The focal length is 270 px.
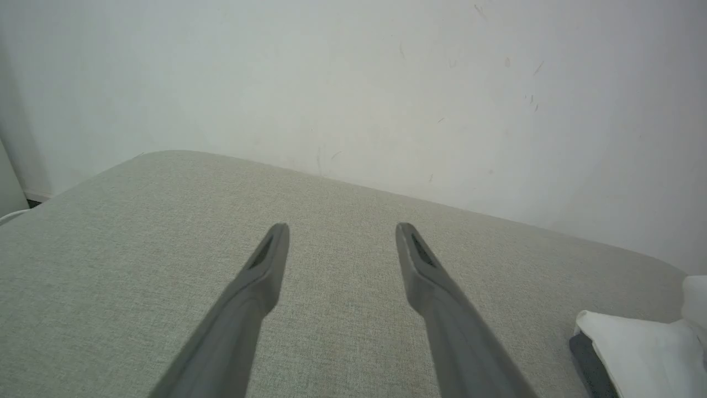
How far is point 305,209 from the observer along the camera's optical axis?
0.361 m

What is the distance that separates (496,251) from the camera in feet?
1.205

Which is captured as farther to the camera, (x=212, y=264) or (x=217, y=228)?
(x=217, y=228)

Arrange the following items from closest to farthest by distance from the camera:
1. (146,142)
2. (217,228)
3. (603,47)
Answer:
(217,228) < (603,47) < (146,142)

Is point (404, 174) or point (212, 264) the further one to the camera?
point (404, 174)

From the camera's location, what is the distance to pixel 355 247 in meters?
0.308

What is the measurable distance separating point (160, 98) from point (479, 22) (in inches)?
26.93

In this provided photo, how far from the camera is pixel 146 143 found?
25.96 inches

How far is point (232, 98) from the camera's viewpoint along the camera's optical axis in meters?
0.590

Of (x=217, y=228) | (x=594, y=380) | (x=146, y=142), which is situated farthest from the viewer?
(x=146, y=142)

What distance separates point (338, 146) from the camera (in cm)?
62.7

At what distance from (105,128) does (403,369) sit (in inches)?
33.44

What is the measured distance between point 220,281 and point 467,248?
11.55 inches

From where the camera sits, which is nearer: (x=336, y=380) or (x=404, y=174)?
(x=336, y=380)

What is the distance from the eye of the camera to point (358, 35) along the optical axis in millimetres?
513

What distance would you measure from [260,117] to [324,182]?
264mm

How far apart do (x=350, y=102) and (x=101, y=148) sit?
652mm

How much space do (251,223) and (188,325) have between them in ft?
0.440

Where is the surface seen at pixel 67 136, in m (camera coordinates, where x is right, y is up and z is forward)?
(-0.736, 0.192, 0.666)

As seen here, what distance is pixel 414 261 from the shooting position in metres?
0.085

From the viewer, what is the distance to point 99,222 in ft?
0.897

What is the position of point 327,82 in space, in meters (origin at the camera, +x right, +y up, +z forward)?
(-0.050, 0.267, 0.559)

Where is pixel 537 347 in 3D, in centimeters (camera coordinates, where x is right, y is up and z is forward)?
(16.8, -12.4, 23.8)
